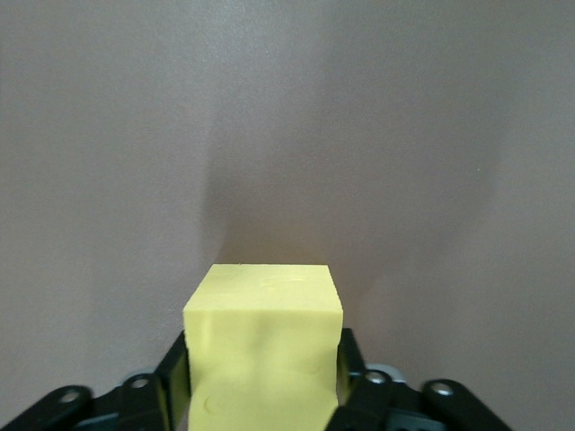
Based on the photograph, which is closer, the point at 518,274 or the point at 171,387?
the point at 171,387

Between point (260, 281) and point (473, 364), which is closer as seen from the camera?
point (260, 281)

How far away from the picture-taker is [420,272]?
191 millimetres

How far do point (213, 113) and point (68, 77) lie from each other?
7.5cm

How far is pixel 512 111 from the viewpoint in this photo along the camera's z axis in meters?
0.179

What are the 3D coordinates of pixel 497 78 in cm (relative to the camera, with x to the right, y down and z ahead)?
(10.6, -7.1, 17.6)

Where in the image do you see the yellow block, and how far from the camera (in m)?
(262, 314), 0.129 m

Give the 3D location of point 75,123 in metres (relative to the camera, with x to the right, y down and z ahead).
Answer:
(-0.111, -0.048, 0.178)

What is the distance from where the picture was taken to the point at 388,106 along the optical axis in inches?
7.01

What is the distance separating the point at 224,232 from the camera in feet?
0.612

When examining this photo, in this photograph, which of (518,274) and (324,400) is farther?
(518,274)

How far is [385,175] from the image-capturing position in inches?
7.22

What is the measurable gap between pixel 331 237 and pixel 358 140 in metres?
0.053

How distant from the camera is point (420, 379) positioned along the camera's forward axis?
20.1cm

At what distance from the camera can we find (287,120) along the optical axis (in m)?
0.179

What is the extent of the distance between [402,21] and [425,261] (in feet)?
0.411

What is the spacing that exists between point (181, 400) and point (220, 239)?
0.081 metres

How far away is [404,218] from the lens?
18.7 centimetres
